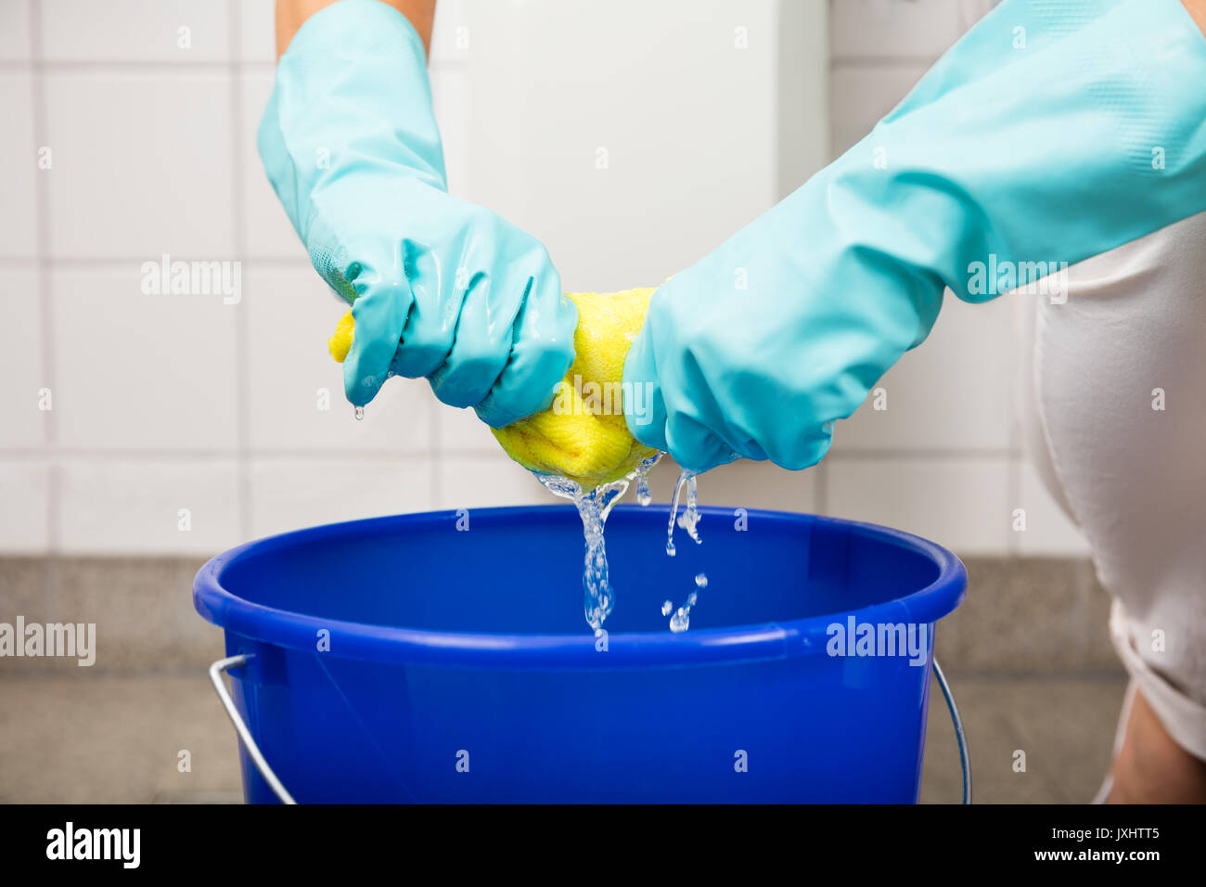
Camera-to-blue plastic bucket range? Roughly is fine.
512 millimeters.
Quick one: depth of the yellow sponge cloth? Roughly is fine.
626 millimeters.
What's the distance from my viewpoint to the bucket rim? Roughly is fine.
494 millimeters.
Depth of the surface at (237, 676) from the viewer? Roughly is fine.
559 millimeters.
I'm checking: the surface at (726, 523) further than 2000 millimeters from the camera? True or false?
False.
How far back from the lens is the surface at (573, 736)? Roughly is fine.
518 millimeters.
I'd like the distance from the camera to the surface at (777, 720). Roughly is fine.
527 millimeters.
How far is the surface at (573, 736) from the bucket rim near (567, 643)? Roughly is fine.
46 millimeters.
